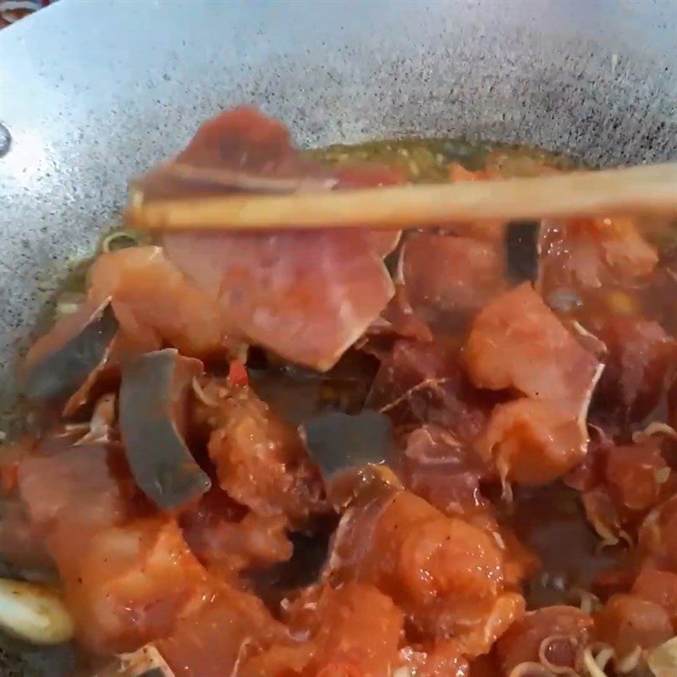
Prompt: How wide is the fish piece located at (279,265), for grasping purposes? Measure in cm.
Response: 6.0 centimeters

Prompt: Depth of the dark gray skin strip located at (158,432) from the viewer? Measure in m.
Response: 0.338 meters

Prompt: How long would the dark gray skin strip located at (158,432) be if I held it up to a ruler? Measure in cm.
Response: 4.0 centimeters

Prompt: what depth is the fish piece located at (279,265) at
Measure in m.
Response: 0.372 meters

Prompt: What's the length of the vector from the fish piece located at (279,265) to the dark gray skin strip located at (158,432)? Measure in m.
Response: 0.064 meters

